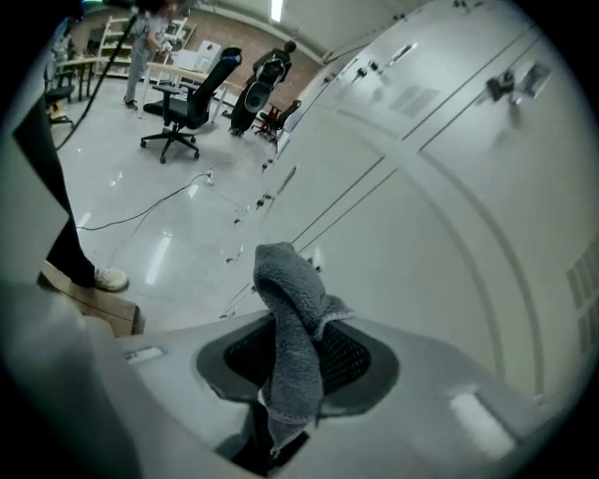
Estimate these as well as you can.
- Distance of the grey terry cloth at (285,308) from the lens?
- Around 9.3 cm.
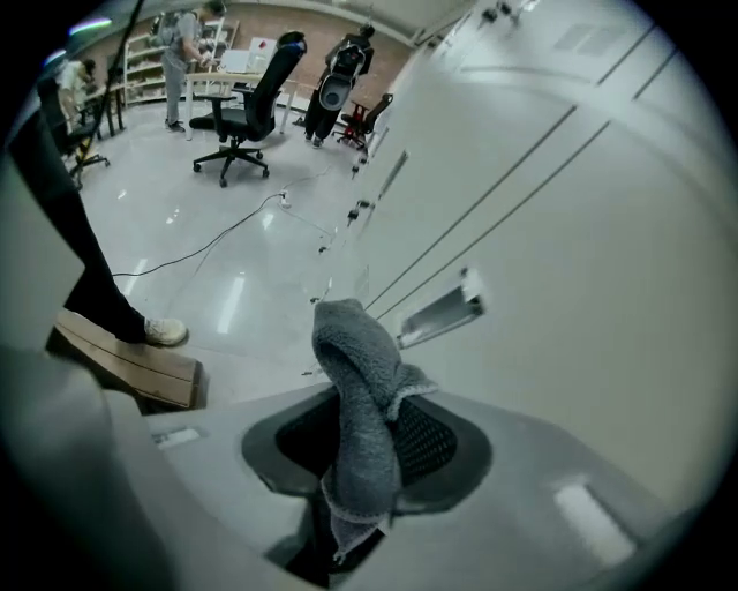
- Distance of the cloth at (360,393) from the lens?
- Around 8.7 cm.
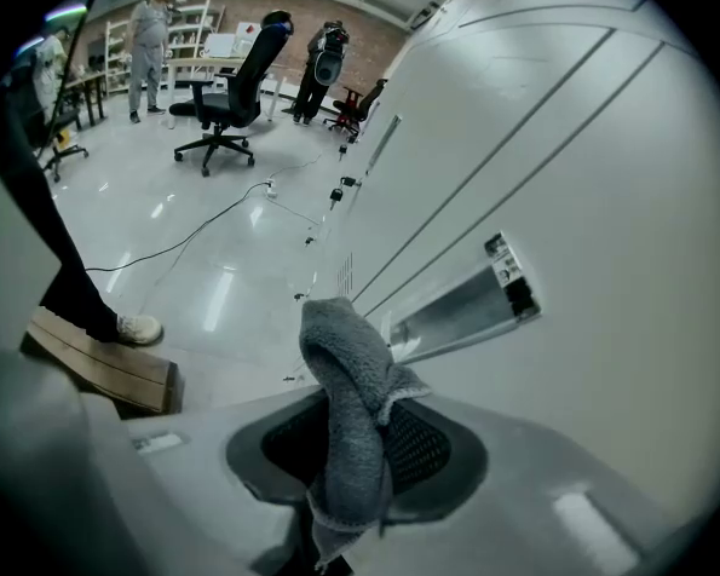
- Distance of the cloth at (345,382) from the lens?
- Around 8.9 cm.
